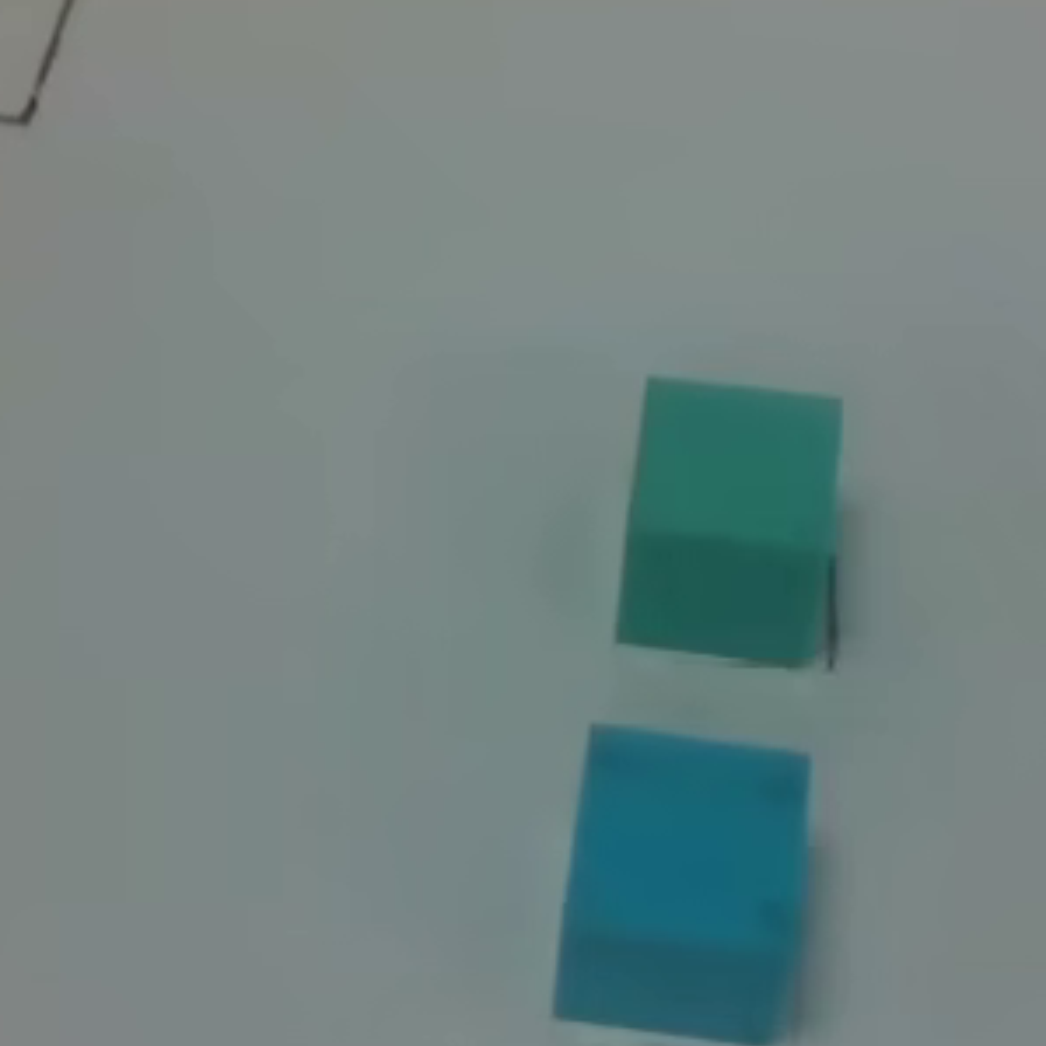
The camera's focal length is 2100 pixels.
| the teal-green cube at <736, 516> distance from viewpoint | 399 mm |
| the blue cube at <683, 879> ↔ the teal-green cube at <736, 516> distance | 76 mm |
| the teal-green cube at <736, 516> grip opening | 39 mm |
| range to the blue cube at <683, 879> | 362 mm |
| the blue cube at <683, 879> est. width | 41 mm |
